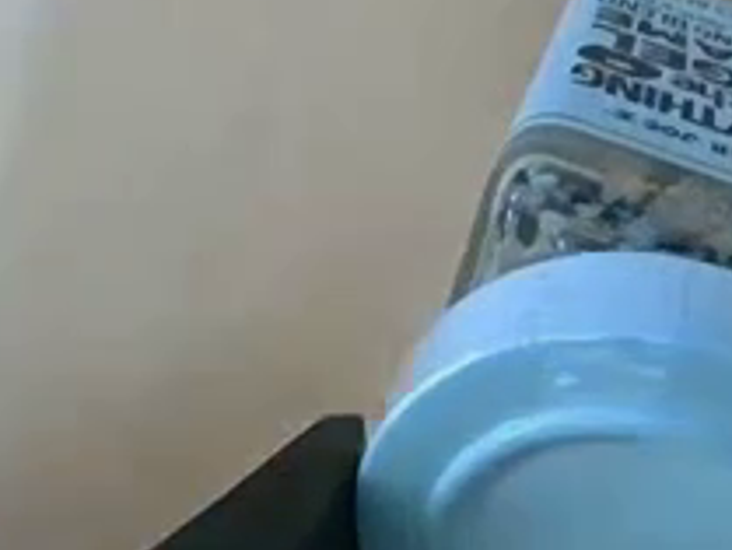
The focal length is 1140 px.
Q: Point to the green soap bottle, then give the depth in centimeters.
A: The camera can't see the green soap bottle from here.
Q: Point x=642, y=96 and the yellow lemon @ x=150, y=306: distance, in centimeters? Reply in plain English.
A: There isn't a yellow lemon in this view.
Q: Does the camera see point x=513, y=338 from a shorter distance than point x=183, y=366?
A: Yes.
Q: distance from camera to the white-capped jar @ x=674, y=394, in centimeters? Reply in plain English.
A: The image puts the white-capped jar @ x=674, y=394 at a depth of 7.7 cm.
